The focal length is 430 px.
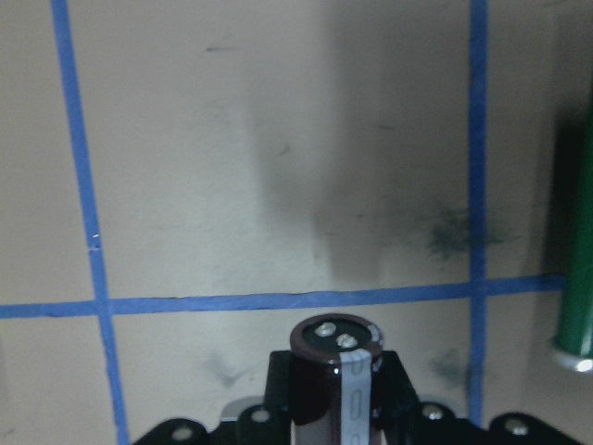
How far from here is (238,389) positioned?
11.47 inches

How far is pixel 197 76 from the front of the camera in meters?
0.256

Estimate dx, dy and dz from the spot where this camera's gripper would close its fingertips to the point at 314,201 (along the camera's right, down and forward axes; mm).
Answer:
(-3, -71, 105)

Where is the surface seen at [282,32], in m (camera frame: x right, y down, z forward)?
(-0.011, -0.109, 0.248)

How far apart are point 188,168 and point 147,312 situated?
101 millimetres

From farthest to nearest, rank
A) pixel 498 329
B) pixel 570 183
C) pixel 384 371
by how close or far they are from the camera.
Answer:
pixel 498 329 → pixel 570 183 → pixel 384 371

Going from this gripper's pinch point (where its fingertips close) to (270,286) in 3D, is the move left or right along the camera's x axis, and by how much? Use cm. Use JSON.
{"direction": "left", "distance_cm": 3.2}

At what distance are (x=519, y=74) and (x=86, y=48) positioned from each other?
254mm

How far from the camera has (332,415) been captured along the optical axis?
0.449 ft

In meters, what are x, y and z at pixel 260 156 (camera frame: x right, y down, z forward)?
(-0.024, -0.040, 0.262)

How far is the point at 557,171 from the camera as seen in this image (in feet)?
0.819

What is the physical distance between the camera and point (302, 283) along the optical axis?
275mm

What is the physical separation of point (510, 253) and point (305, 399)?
179mm

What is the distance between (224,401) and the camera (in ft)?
0.963

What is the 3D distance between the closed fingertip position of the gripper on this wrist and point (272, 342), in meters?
0.129

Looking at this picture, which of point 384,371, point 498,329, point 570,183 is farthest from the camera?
point 498,329

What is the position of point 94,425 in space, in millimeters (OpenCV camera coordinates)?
(-146, 144, 303)

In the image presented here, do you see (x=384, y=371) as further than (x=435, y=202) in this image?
No

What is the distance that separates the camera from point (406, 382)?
0.437ft

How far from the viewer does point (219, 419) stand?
292mm

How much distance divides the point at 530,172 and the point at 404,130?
78 mm

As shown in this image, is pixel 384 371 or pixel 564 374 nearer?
pixel 384 371

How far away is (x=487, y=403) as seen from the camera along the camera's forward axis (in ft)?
0.923

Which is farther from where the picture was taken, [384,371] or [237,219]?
[237,219]

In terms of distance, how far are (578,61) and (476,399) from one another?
214mm

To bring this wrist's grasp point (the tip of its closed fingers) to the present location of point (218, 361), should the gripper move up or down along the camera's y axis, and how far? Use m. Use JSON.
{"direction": "down", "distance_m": 0.035}

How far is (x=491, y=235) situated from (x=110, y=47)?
0.255 metres
